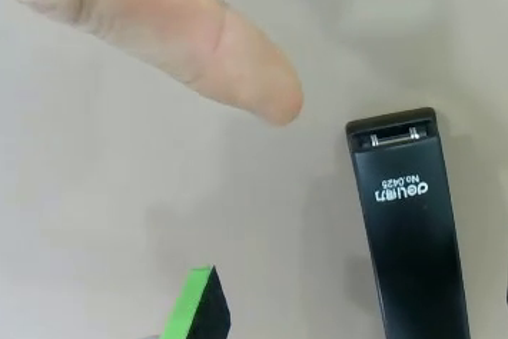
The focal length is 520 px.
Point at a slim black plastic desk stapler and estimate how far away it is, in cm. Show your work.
Pixel: (417, 285)
Edges: (376, 285), (462, 268)
Apparent span = sqrt((462 - 376)^2 + (285 - 268)^2) = 88 px
Real span: about 2.8 cm
Depth = focal length * real span / apparent span = 520 * 2.8 / 88 = 16.5 cm
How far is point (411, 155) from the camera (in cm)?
15.6
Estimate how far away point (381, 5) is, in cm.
17.9
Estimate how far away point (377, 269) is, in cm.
15.9
